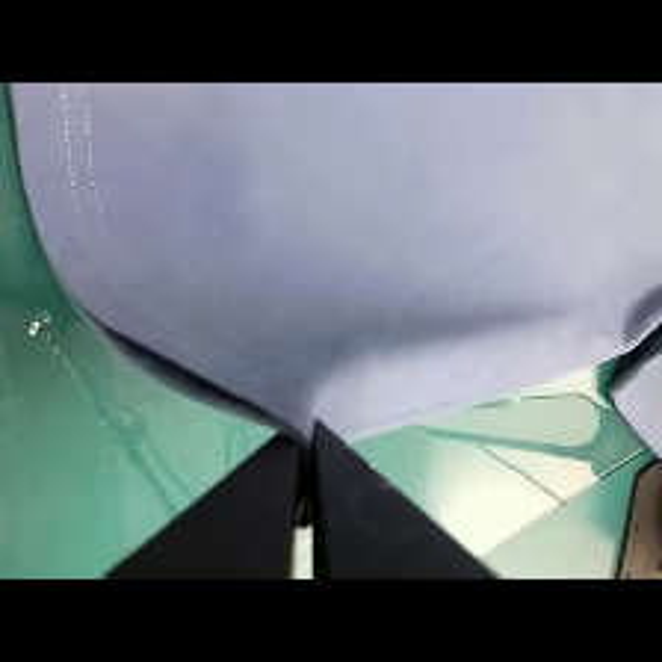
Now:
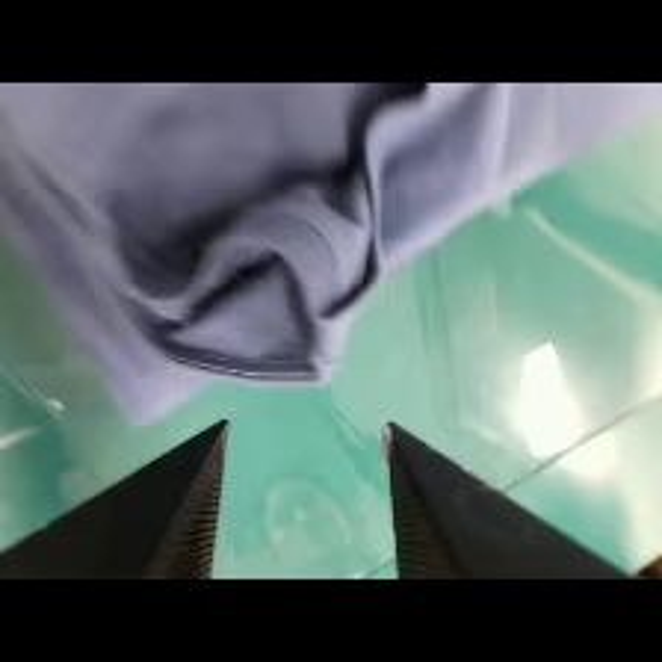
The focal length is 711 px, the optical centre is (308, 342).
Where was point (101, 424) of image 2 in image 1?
[75, 367]
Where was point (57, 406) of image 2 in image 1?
[29, 324]
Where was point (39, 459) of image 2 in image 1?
out of view
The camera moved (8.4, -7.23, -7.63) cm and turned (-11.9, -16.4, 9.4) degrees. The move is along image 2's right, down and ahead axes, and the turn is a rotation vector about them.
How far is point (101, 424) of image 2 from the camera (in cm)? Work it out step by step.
Same point in image 1: (75, 367)
Lens distortion: small
Corrected for the turn = (75, 367) rotated by (11.9, 16.4, -9.4) degrees = (280, 240)
Shift in y = 240 - 424 = -184 px
Pixels from centre = 240 - 342 = -102 px
Depth = (focal length * move down - pixels from centre * move ahead) / shift = (711 * (-7.23) - (-102) * (-7.63)) / (-184) = (-5140.53 - 778.26) / (-184) = -5918.79 / (-184) = 32.2 cm
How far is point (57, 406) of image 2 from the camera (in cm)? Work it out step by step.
Same point in image 1: (29, 324)
Lens distortion: small
Corrected for the turn = (29, 324) rotated by (11.9, 16.4, -9.4) degrees = (231, 207)
Shift in y = 207 - 406 = -199 px
Pixels from centre = 207 - 342 = -135 px
Depth = (focal length * move down - pixels from centre * move ahead) / shift = (711 * (-7.23) - (-135) * (-7.63)) / (-199) = (-5140.53 - 1030.05) / (-199) = -6170.58 / (-199) = 31.0 cm
